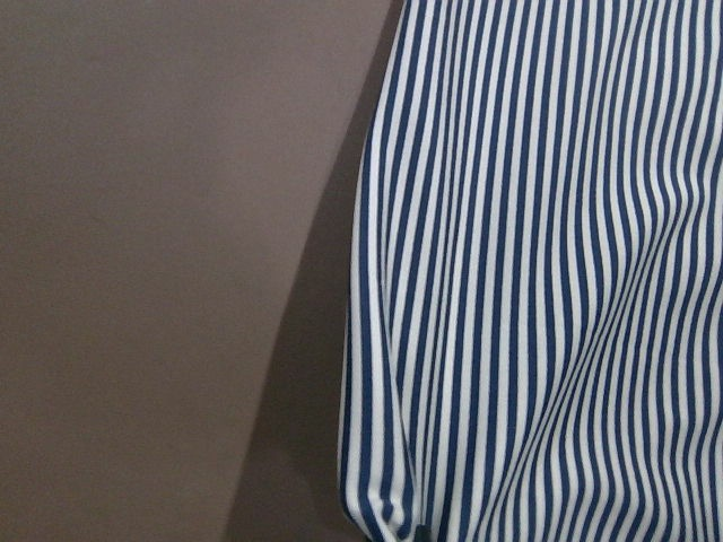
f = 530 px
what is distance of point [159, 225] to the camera 21.0cm.
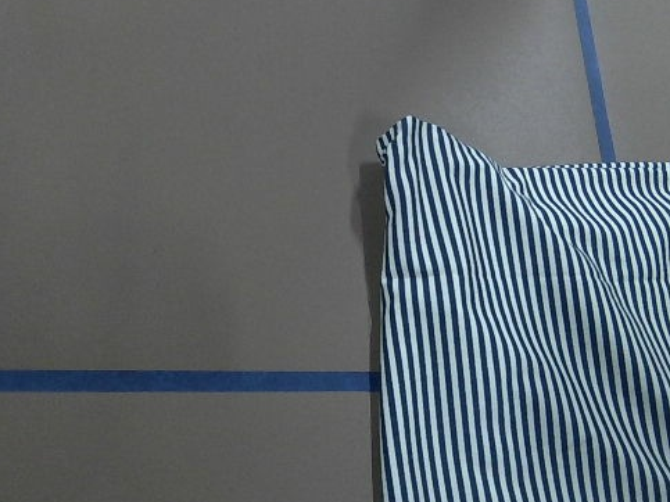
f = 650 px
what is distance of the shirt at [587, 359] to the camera 34.2cm.
